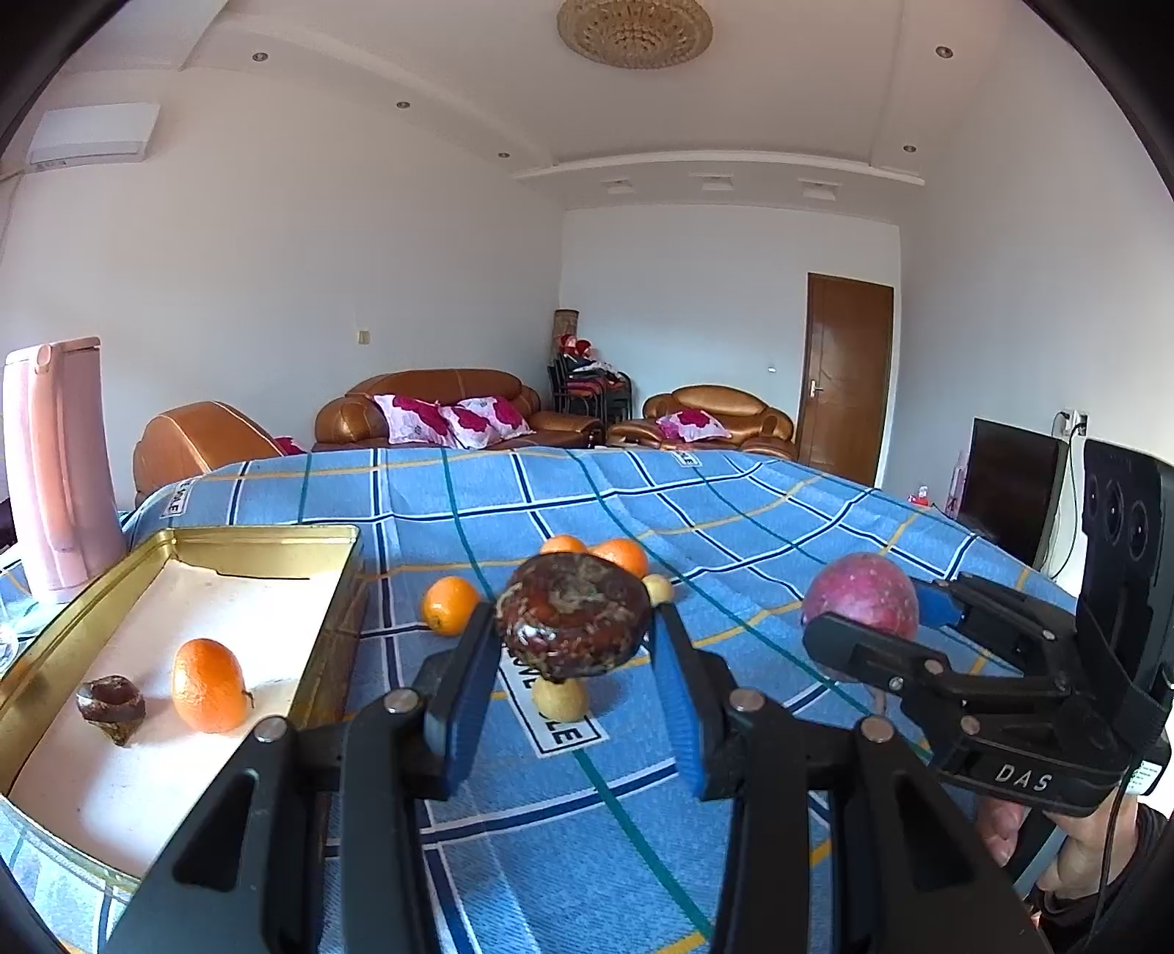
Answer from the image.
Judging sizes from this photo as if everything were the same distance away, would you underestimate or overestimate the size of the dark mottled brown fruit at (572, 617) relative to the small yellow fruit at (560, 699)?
overestimate
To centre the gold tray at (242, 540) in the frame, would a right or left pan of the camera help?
left
